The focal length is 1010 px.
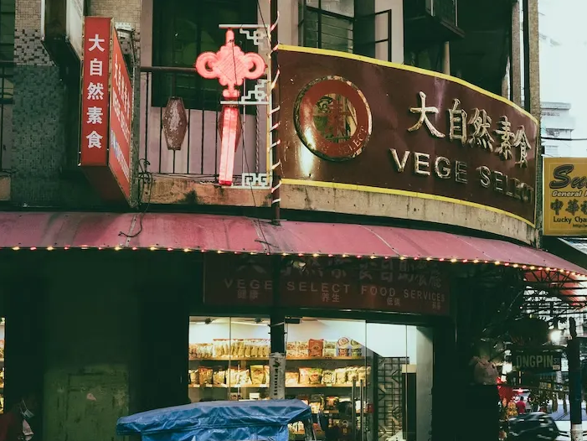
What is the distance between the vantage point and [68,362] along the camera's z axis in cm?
1052

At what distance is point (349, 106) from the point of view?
11417 mm

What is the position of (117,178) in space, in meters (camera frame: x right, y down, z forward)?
(-1.64, -0.39, 9.44)

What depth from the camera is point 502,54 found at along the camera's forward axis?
20001 millimetres

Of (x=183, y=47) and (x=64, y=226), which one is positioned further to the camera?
(x=183, y=47)

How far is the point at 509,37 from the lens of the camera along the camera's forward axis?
58.2ft

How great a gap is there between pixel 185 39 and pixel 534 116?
18.9 feet

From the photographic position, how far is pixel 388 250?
33.8ft

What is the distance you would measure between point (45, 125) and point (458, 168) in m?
4.93

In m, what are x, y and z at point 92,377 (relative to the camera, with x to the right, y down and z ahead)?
(-2.11, 1.65, 10.50)

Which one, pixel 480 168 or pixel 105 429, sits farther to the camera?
pixel 480 168

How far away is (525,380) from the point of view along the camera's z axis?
20.7 metres

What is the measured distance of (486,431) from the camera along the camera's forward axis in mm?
12663

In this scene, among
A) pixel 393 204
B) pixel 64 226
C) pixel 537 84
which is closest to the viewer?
pixel 64 226

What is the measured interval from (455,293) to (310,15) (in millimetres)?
3914

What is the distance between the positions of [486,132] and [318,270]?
325 centimetres

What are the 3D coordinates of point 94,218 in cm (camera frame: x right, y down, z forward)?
(-197, -2, 999)

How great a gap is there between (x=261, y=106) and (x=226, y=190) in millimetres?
1102

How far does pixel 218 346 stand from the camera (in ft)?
37.5

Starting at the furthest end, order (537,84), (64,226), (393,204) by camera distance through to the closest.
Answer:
(537,84) > (393,204) > (64,226)

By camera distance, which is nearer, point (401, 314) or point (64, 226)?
point (64, 226)

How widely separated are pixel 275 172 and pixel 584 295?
28.4ft

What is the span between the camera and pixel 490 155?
42.6 feet
